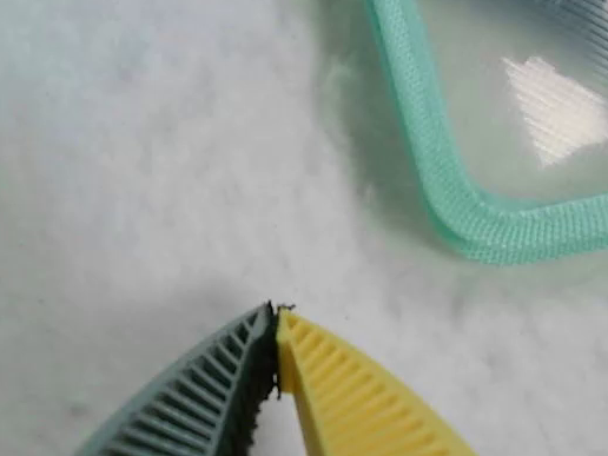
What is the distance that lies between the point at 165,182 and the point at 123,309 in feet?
0.150

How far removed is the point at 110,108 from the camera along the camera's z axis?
19.1cm

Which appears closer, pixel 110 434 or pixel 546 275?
pixel 110 434

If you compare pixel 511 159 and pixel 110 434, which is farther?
pixel 511 159

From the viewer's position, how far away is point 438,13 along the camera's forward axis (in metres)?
0.192

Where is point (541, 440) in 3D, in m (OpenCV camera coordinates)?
(0.075, 0.067, 0.166)

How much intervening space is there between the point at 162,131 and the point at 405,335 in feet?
0.361

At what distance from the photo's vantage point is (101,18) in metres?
0.196

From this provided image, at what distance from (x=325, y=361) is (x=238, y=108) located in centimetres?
10.7

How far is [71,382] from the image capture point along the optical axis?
0.585 ft

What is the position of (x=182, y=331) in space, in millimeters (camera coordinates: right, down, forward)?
(-41, 35, 178)

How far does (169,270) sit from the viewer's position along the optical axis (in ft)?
0.594

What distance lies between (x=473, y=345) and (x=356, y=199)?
6.2 cm

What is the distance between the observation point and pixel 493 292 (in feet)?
0.577

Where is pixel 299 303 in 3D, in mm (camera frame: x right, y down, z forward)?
(-1, 25, 177)

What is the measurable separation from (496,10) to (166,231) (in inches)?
5.54

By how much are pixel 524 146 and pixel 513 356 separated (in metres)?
0.072

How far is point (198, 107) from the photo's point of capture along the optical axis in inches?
7.46

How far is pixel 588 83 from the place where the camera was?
7.26 inches

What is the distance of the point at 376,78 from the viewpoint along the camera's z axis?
0.619 ft
